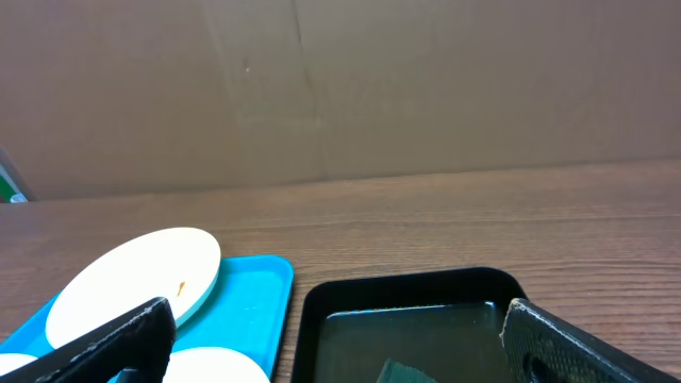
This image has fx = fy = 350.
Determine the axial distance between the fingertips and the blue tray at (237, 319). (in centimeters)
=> Roughly 19.7 cm.
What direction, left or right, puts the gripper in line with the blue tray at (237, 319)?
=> Easy: left.
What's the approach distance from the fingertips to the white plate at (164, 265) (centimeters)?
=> The white plate at (164, 265) is 28.6 cm ahead.
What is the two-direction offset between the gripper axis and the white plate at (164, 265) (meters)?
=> Go 0.223 m left and 0.199 m down.
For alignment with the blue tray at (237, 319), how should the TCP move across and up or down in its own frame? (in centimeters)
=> It's 10.5 cm left and 20.0 cm down.
